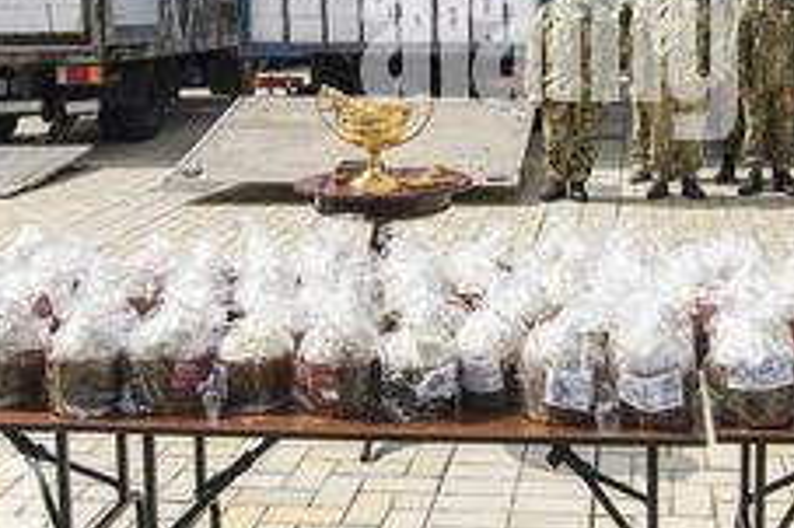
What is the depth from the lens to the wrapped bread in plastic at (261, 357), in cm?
287.3
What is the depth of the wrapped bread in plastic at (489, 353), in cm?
287.9
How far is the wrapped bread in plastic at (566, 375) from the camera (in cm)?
277.9
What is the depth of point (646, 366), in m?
2.723
